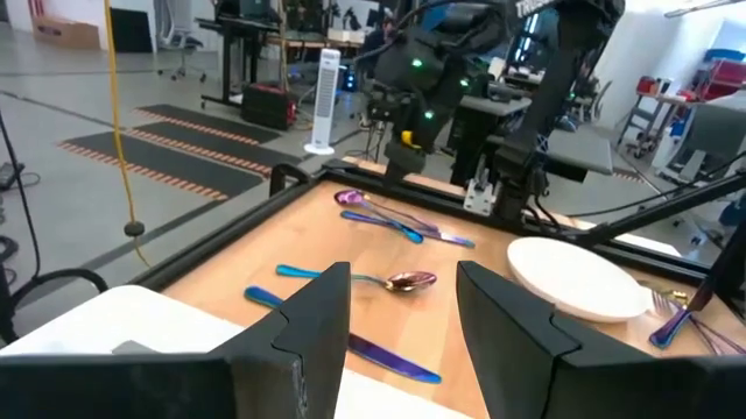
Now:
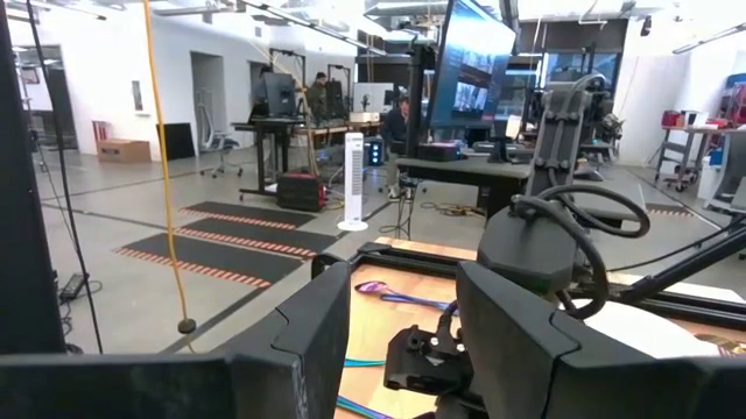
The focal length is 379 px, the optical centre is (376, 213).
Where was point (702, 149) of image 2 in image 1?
[666, 119]
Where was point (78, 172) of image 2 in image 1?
[10, 50]
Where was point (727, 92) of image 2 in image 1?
[703, 66]
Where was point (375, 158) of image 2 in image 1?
[350, 83]
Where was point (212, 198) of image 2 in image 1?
[170, 101]
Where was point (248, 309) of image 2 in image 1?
[203, 220]
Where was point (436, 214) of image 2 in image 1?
hidden
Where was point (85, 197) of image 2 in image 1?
[19, 80]
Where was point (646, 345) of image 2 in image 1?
[591, 284]
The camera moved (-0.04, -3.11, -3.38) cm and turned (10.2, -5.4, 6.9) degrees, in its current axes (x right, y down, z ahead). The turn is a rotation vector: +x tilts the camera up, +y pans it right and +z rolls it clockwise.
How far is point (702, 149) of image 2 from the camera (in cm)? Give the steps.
In image 1: (666, 119)
Lens distortion: small
Without the rotation = (666, 119) rotated by (-10.2, 5.4, -6.9) degrees = (704, 146)
Disparity in y = 146 - 149 = -3 px, too small to triangulate
Depth by eye: about 477.0 cm
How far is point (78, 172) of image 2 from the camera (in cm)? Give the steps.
In image 1: (10, 50)
Lens distortion: small
Without the rotation = (10, 50) rotated by (-10.2, 5.4, -6.9) degrees = (77, 171)
Disparity in x = 77 - 78 = -1 px, too small to triangulate
Depth by eye: about 538.1 cm
